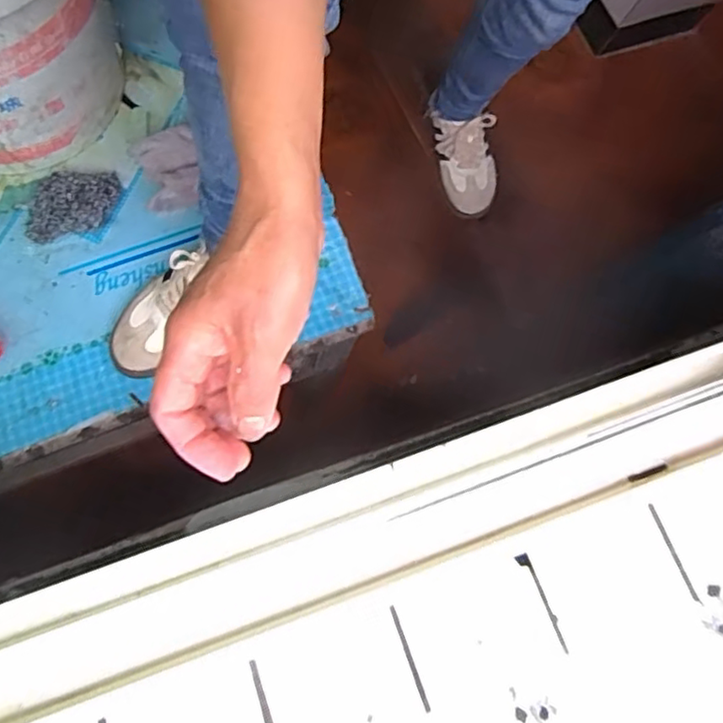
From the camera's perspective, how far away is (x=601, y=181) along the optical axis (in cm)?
157.9

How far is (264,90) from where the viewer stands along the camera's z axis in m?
0.266

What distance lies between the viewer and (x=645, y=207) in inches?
60.45

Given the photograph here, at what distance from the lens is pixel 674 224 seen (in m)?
1.497

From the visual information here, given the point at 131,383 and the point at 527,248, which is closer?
the point at 131,383

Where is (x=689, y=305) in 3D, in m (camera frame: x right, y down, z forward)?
(0.500, -0.103, 1.082)

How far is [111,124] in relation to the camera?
2.357 feet

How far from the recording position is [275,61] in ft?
0.879

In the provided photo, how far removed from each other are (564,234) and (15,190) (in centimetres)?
125.4

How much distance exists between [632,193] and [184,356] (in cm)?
151.6

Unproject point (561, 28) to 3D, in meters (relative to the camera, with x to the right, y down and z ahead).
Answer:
(0.205, -0.344, 0.635)

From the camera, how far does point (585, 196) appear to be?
1.577 metres

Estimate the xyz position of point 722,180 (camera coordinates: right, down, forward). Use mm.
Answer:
(778, -412, 1473)

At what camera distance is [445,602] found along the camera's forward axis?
784 millimetres

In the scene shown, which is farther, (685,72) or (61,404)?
(685,72)

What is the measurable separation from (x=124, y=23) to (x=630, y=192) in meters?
1.240

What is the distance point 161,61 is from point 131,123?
3.87 inches

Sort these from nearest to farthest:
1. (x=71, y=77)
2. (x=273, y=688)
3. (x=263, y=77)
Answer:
(x=263, y=77)
(x=71, y=77)
(x=273, y=688)

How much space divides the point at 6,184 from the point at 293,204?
59.3cm

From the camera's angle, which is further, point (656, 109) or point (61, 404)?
point (656, 109)

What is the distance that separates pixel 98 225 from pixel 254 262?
50.1 centimetres

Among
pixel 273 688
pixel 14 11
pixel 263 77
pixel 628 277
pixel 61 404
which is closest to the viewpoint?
pixel 263 77

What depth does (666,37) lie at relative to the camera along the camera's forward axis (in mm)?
1576
